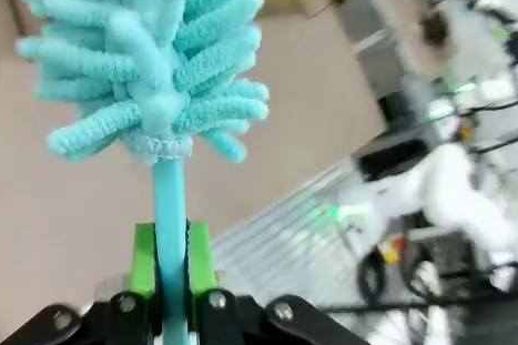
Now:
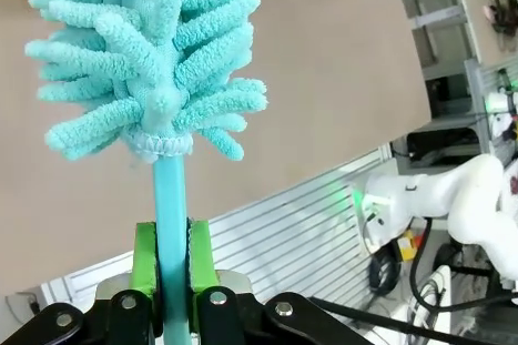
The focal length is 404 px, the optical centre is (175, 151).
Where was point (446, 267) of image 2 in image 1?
[429, 264]
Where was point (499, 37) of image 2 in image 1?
[431, 48]
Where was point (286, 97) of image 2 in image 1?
[257, 120]
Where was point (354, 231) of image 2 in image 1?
[336, 244]
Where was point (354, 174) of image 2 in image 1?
[324, 191]
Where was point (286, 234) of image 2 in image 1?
[275, 256]
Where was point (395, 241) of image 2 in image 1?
[377, 247]
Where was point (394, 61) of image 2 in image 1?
[343, 79]
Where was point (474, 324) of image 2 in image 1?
[461, 326]
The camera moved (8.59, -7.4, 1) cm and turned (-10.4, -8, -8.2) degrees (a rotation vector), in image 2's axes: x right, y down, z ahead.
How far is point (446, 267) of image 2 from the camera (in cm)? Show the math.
In image 1: (429, 264)
Lens distortion: too large to triangulate
Estimated depth ≈ 113.0 cm
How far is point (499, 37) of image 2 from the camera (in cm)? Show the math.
In image 1: (431, 48)
Lens distortion: too large to triangulate
Estimated depth ≈ 160.5 cm
